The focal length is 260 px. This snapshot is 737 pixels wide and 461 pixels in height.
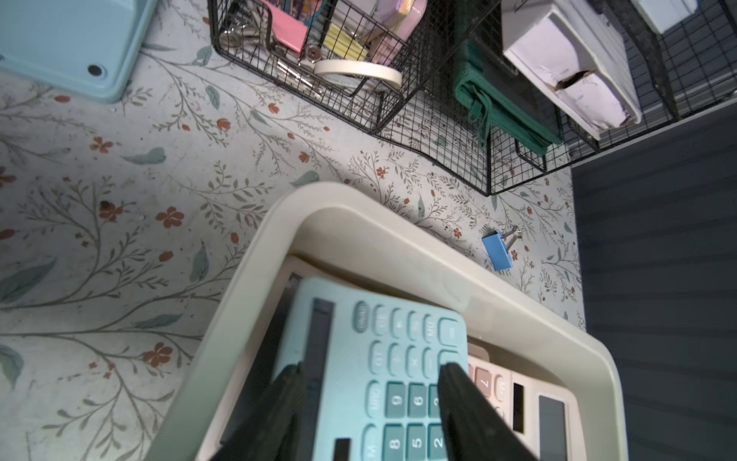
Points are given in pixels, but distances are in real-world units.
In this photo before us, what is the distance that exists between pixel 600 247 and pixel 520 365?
496 millimetres

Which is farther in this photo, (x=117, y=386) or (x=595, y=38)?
(x=595, y=38)

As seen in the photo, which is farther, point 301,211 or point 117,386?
point 117,386

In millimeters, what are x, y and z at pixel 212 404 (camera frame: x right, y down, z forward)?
(-49, 52, 82)

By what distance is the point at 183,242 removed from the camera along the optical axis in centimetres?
20.6

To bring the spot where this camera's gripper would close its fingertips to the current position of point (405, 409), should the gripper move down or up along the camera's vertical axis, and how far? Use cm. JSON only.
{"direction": "down", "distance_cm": 4.2}

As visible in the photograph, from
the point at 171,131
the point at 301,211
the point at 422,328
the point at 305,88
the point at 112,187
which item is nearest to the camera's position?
the point at 301,211

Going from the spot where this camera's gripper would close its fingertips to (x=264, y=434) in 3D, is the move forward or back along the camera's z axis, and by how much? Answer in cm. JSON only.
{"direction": "back", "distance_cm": 3.1}

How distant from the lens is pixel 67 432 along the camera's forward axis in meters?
0.157

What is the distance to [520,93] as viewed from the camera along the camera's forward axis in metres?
0.279

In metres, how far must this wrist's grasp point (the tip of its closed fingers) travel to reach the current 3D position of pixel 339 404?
0.045

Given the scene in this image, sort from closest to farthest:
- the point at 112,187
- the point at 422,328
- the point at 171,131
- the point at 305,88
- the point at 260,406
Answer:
1. the point at 260,406
2. the point at 422,328
3. the point at 112,187
4. the point at 171,131
5. the point at 305,88

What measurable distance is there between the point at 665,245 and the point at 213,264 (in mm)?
726

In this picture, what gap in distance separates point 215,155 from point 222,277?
103mm

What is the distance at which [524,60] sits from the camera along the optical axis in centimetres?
22.7

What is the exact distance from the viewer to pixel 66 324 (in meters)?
0.166

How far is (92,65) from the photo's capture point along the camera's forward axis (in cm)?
19.1

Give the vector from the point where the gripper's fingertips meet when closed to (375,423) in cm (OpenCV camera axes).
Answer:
(0.4, 4.2, 3.7)

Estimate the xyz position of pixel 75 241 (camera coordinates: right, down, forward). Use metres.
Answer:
(-0.200, 0.007, 0.176)

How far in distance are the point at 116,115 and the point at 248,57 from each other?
127mm

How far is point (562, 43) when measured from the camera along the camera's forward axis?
0.707 ft

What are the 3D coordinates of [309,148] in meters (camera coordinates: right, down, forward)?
(-0.063, -0.083, 0.279)

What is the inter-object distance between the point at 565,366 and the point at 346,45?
1.215 ft

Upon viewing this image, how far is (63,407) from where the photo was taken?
0.158 metres

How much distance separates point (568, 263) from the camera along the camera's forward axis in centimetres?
49.2

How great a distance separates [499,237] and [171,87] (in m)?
0.410

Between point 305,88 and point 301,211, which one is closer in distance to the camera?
point 301,211
